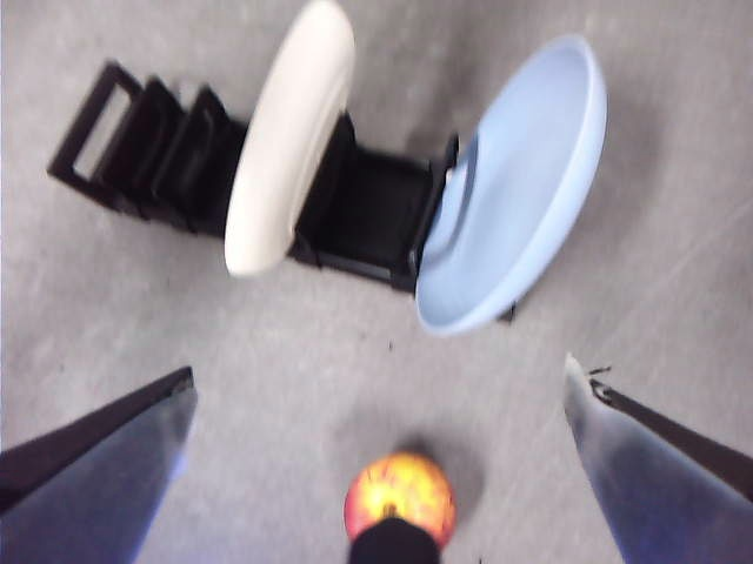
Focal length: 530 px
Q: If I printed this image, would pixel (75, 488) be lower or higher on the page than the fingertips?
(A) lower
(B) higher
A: (A)
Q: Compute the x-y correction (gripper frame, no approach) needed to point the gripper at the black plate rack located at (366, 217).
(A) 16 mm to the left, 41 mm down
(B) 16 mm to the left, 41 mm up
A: (A)
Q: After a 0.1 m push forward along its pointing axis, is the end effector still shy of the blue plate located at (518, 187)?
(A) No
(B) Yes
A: (B)
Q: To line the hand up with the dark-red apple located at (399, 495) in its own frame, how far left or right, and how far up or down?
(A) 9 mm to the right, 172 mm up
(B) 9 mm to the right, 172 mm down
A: (B)
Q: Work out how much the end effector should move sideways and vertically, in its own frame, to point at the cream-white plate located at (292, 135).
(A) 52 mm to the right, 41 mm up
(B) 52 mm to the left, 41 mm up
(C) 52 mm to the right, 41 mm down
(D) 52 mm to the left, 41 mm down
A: (B)
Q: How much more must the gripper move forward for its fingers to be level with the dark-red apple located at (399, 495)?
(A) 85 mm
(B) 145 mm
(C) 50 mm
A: (B)
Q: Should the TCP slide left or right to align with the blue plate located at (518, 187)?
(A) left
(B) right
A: (B)
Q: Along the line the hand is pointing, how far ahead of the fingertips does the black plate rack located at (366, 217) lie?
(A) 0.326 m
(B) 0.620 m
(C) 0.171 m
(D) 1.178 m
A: (A)
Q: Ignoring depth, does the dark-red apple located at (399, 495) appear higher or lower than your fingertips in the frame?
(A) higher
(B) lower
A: (B)
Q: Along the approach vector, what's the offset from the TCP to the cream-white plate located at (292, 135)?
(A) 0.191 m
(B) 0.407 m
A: (A)
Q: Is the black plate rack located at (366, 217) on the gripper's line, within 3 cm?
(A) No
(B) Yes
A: (A)
